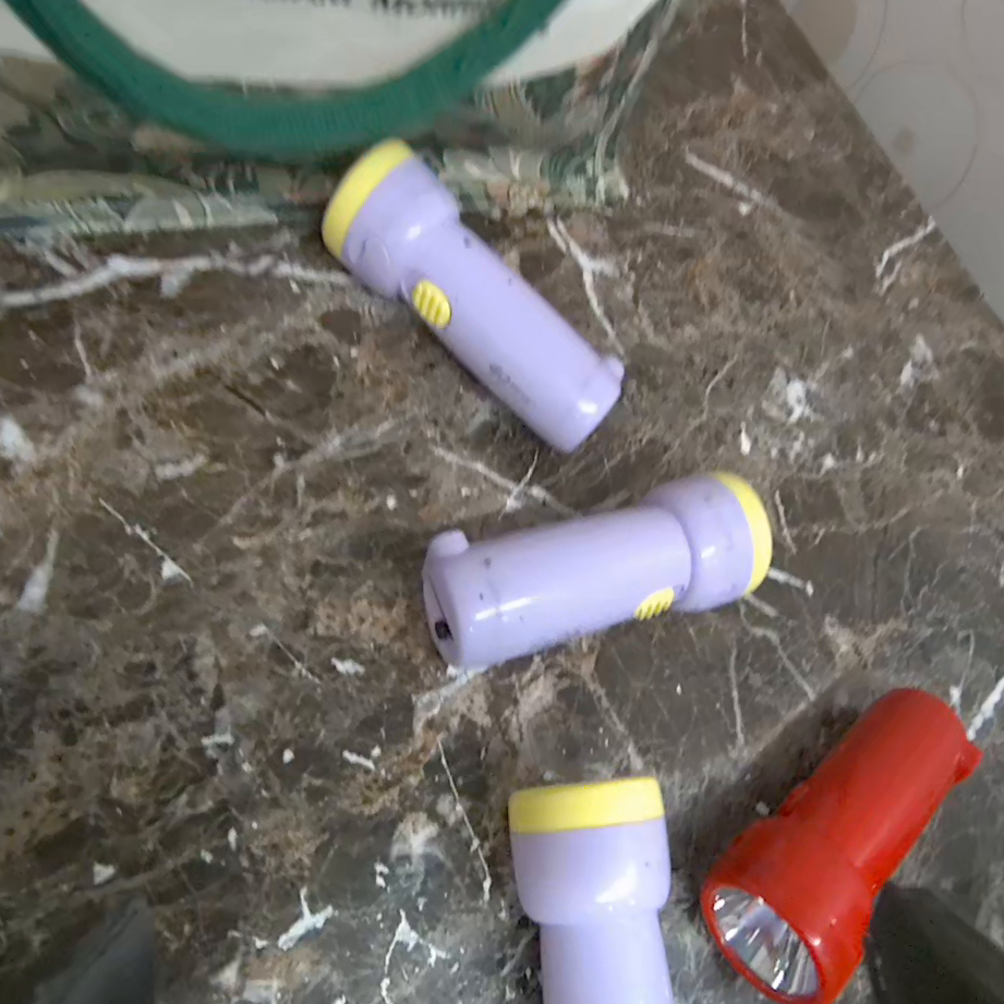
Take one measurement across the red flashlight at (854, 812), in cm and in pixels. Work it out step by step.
Actual size ≈ 12.0 cm
Opposite edges: (745, 977), (932, 697)
Size in pixels = √((932 − 745)² + (977 − 697)²) = 337 px
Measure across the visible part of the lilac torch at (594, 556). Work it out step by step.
Actual size ≈ 3.4 cm
Opposite edges: (586, 517), (610, 626)
Size in pixels = √((610 − 586)² + (626 − 517)²) = 112 px
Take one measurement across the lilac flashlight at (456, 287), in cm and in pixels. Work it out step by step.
Actual size ≈ 12.0 cm
Opposite edges: (345, 175), (594, 427)
Size in pixels = √((594 − 345)² + (427 − 175)²) = 354 px
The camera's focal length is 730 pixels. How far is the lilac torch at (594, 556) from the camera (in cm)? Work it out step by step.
Depth = focal length × actual size ÷ size in pixels = 730 × 3.4 ÷ 112 = 22.2 cm
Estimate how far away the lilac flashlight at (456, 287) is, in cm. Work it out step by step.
Depth = focal length × actual size ÷ size in pixels = 730 × 12.0 ÷ 354 = 24.7 cm
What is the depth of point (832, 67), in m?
0.571
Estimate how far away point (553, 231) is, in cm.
34.0
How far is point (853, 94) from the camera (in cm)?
56.6
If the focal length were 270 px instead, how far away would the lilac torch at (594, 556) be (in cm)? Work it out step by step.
Depth = focal length × actual size ÷ size in pixels = 270 × 3.4 ÷ 112 = 8.2 cm
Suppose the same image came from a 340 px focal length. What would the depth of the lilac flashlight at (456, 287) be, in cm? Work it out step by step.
Depth = focal length × actual size ÷ size in pixels = 340 × 12.0 ÷ 354 = 11.5 cm
